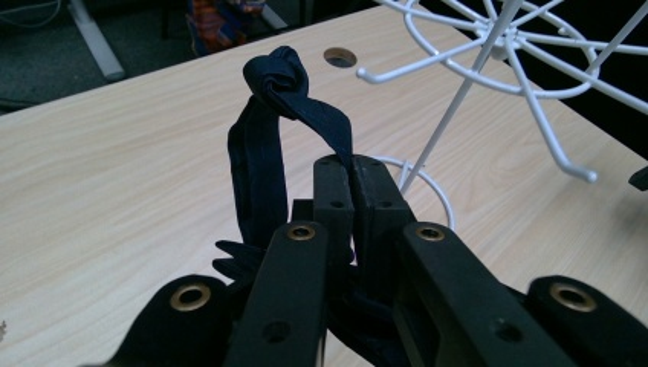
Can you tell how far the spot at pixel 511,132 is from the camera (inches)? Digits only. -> 17.8
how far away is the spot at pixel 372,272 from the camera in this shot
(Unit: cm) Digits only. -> 8.8
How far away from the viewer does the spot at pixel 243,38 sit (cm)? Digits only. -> 105.6
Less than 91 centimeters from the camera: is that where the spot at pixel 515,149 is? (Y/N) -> Y.
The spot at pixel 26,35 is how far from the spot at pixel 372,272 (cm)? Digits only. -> 179.4
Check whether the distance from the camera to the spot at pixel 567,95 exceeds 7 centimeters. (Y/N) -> Y.
